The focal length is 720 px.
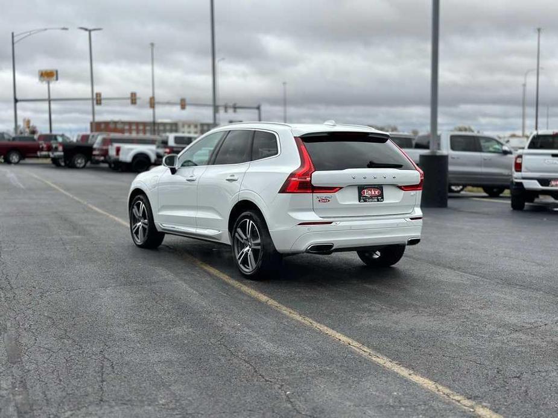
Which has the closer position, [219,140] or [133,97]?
[219,140]

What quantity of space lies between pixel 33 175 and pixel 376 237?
25.6 metres

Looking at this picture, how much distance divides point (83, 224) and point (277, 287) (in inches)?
255

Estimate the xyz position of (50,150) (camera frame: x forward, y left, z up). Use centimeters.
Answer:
(4134, 1322, 337)

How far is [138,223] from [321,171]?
385 cm

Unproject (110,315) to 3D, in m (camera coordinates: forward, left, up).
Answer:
(6.13, 1.44, -0.92)

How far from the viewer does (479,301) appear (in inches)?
267

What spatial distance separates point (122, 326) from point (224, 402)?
1.92 metres

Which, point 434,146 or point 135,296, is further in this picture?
point 434,146

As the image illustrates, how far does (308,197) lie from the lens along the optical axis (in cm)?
714

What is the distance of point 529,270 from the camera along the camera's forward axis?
27.7 feet

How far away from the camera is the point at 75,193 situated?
20.4 meters

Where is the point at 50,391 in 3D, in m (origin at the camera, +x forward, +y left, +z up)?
(4.28, 1.37, -1.09)

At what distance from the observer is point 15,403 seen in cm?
409

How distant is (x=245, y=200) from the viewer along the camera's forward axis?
25.3ft

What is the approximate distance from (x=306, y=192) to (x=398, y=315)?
1624 millimetres

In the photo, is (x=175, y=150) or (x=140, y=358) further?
(x=175, y=150)

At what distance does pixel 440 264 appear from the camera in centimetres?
883

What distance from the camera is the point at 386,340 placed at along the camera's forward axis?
5406 millimetres

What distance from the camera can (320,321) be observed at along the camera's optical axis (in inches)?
234

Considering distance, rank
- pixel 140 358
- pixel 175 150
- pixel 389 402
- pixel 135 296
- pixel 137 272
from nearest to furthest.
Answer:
pixel 389 402 → pixel 140 358 → pixel 135 296 → pixel 137 272 → pixel 175 150

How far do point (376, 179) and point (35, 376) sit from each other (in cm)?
412

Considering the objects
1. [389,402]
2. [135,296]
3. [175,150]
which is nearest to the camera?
[389,402]
